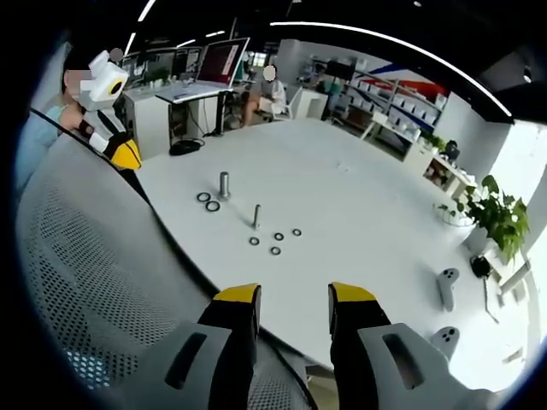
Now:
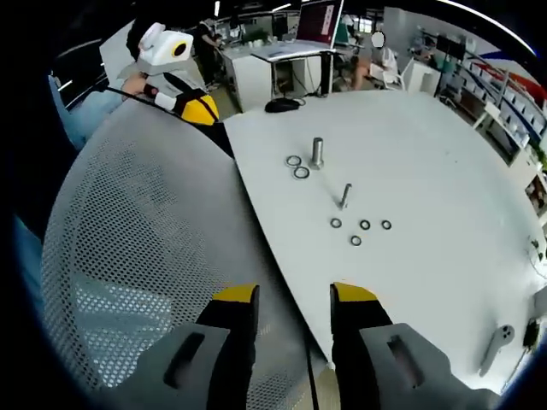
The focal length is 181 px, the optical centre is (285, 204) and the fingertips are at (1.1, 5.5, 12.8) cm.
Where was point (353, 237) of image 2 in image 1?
[272, 248]
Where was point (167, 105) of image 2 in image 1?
[99, 147]
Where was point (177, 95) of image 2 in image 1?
[110, 137]
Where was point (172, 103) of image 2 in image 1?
[104, 145]
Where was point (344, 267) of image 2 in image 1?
[274, 275]
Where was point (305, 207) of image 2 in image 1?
[223, 234]
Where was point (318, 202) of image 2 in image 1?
[233, 228]
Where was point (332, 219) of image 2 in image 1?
[250, 238]
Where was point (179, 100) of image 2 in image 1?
[110, 142]
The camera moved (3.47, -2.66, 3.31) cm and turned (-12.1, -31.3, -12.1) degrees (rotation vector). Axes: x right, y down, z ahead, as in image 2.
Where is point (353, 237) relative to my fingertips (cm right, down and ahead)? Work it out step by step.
Same point in image 1: (272, 248)
Lens distortion: small
Corrected for the turn = (272, 248) rotated by (12.1, 31.3, 12.1) degrees = (370, 218)
Parallax in y = 218 - 237 = -19 px
Pixels from centre = 218 - 204 = 14 px
Depth = (focal length * move down - pixels from centre * move ahead) / parallax = (181 * (-2.66) - 14 * 3.31) / (-19) = (-481.46 - 46.34) / (-19) = -527.8 / (-19) = 27.8 cm
Right of the camera ~ 11.1 cm
Down from the camera ~ 5.3 cm
Offset = (right, down, depth) - fingertips = (11.1, 5.3, 27.8) - (1.1, 5.5, 12.8) = (10.0, -0.2, 15.0) cm
Would closing now pinch that exact spot? no
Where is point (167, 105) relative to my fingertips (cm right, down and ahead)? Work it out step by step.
Same point in image 1: (99, 147)
Lens distortion: too large to triangulate
Estimated depth ~ 17.9 cm
Right of the camera ~ -16.1 cm
Down from the camera ~ -13.5 cm
Offset = (right, down, depth) - fingertips = (-16.1, -13.5, 17.9) - (1.1, 5.5, 12.8) = (-17.2, -19.0, 5.1) cm
Would closing now pinch that exact spot? no
